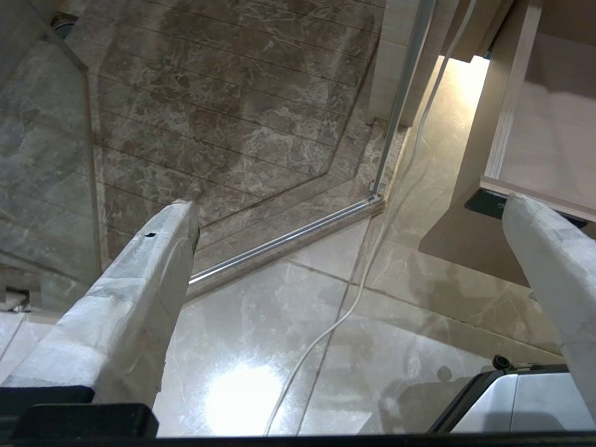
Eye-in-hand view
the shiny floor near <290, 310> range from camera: 68.2 cm
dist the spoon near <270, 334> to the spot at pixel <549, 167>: no spoon in view
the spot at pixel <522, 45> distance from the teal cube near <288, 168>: teal cube not visible
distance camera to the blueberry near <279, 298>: not in view
